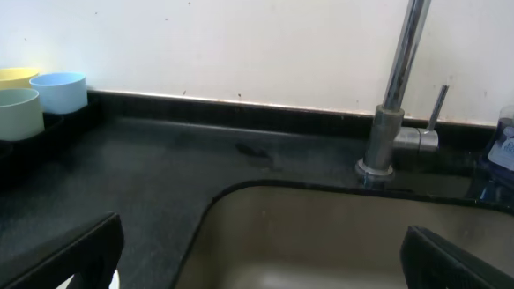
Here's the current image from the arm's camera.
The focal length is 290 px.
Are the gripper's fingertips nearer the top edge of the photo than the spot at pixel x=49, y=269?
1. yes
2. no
1.
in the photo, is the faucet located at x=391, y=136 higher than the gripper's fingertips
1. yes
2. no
1.
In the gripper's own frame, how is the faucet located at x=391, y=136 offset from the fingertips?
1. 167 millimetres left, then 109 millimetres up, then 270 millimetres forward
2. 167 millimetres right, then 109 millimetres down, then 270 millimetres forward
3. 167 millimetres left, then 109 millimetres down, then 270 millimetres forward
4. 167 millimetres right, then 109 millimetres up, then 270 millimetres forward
2.
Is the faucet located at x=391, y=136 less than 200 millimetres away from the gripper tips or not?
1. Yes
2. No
2.
